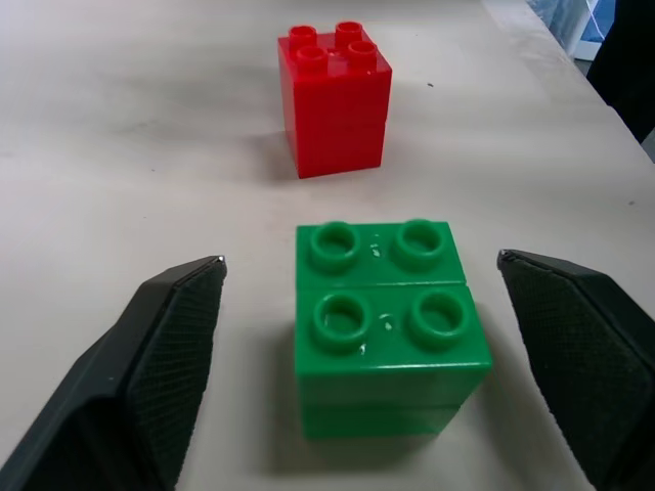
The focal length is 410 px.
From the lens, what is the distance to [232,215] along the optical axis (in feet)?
0.428

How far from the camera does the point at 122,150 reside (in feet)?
0.489

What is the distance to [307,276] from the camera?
3.04 inches

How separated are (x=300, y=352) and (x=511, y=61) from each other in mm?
199

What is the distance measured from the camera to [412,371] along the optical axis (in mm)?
66

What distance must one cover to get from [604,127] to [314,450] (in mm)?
173

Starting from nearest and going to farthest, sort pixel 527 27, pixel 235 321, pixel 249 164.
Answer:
1. pixel 235 321
2. pixel 249 164
3. pixel 527 27

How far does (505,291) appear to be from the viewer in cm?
11.1

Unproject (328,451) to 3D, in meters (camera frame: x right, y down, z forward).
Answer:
(0.000, 0.044, 0.086)

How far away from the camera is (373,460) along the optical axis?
85 mm

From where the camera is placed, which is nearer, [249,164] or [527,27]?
[249,164]

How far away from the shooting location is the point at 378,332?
0.070m

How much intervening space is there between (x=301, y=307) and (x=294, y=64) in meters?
0.084

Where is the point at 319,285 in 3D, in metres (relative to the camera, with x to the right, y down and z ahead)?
(-0.001, 0.007, 0.076)

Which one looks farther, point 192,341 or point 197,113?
point 197,113

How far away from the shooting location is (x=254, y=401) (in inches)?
3.60

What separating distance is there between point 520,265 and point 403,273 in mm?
32

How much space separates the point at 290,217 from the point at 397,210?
3.5 centimetres

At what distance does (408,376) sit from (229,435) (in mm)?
44

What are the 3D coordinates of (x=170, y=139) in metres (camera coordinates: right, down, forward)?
(-0.060, -0.041, 0.154)

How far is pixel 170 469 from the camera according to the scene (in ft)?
0.216

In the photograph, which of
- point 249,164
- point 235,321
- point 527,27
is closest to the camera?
point 235,321

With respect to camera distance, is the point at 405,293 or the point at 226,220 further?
the point at 226,220
